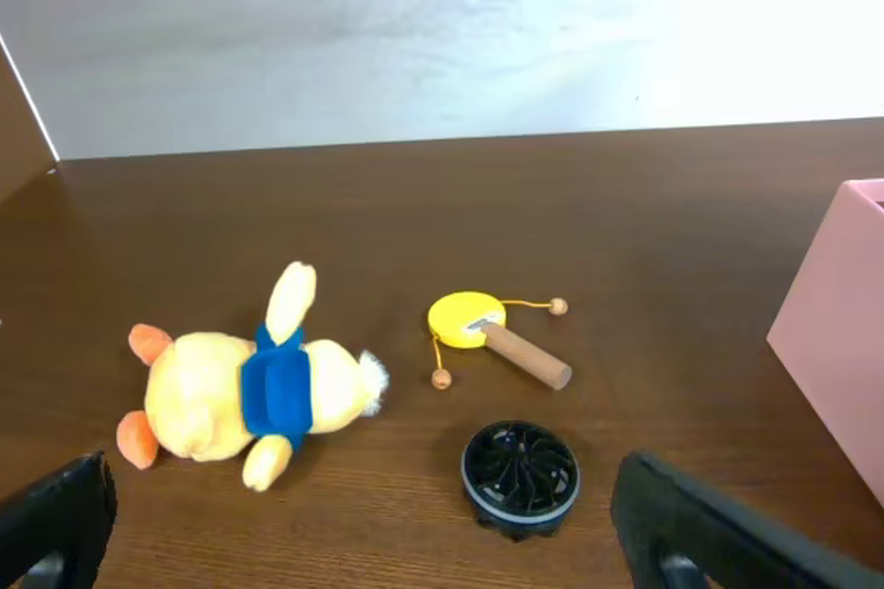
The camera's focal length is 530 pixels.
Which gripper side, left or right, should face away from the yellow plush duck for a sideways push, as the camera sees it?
Right
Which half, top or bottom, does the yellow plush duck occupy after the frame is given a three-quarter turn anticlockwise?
Top
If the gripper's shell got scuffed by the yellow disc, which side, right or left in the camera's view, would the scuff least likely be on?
Left
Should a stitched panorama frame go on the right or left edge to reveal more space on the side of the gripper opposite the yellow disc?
Left
